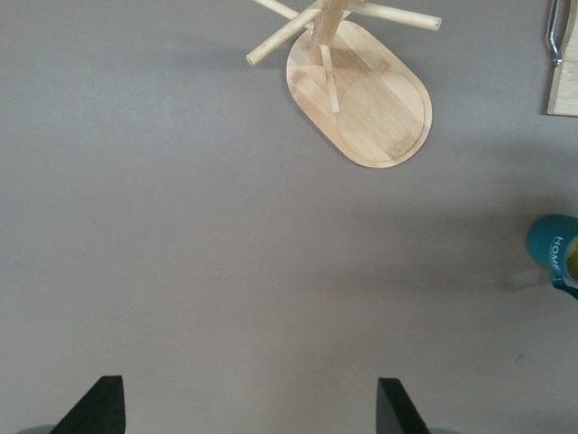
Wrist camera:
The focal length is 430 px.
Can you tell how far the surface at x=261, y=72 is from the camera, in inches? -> 23.3
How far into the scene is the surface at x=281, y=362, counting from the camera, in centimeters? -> 65.4
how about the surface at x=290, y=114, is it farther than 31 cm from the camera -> yes
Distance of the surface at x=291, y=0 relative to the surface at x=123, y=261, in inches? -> 17.1
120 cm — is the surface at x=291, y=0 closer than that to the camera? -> yes
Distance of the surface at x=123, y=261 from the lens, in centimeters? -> 63.0
